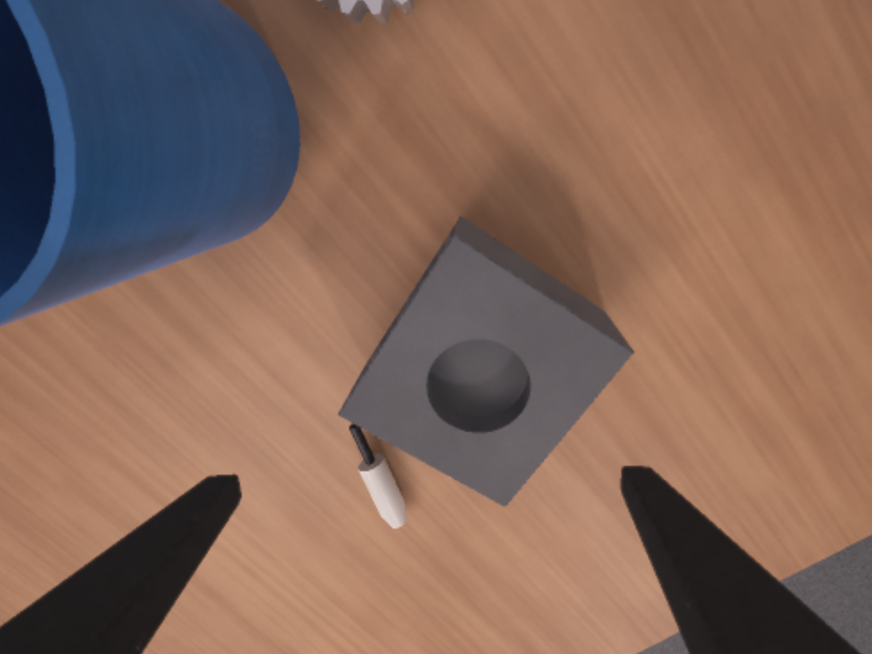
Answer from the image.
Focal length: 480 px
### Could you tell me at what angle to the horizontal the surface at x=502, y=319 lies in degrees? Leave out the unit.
0

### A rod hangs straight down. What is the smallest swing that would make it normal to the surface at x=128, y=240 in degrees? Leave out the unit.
90

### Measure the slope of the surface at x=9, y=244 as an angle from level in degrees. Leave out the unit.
90

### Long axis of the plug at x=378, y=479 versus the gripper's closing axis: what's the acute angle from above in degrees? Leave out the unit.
73

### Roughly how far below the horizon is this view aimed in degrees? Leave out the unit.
68

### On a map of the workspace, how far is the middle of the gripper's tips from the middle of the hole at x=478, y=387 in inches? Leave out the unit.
0.4

